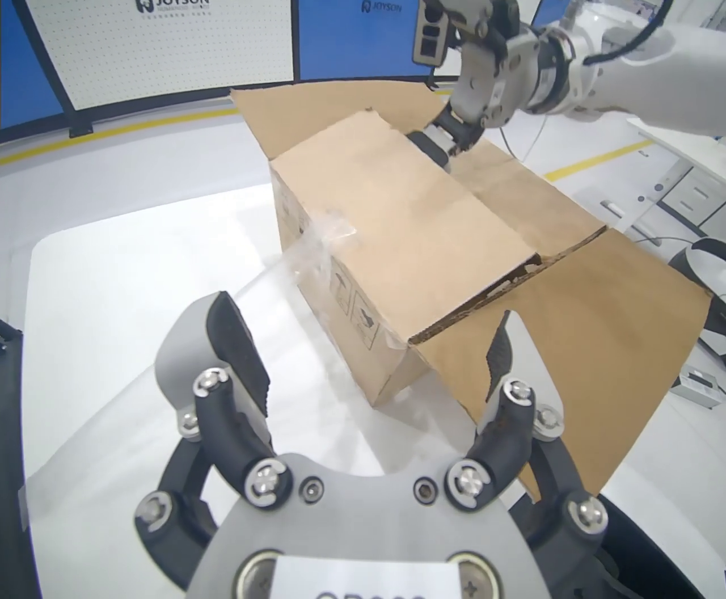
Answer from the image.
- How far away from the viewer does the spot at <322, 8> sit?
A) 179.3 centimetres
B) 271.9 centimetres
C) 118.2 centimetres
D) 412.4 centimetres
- A
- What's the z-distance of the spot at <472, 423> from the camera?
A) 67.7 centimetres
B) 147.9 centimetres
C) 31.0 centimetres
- C
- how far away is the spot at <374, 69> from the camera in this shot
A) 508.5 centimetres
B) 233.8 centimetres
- B
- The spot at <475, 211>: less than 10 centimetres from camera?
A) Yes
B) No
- B
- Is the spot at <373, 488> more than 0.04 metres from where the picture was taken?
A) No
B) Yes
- B
